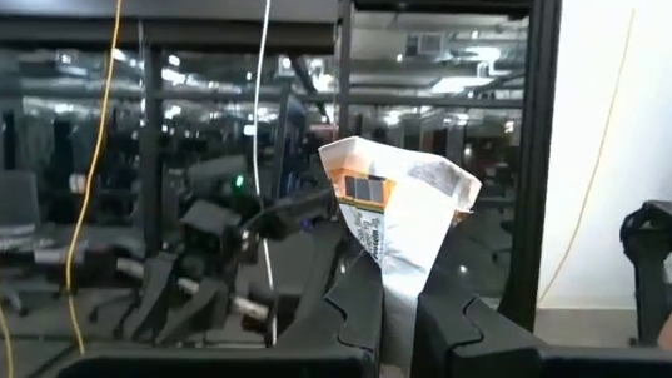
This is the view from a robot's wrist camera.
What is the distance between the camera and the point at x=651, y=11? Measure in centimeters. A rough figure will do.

274 centimeters.

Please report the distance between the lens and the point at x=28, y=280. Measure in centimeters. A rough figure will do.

338 centimeters.

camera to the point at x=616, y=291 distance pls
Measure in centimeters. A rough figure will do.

304 centimeters.

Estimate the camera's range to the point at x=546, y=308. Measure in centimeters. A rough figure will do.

323 centimeters.

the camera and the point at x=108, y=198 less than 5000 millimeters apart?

Yes.

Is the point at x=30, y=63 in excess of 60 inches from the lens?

Yes.

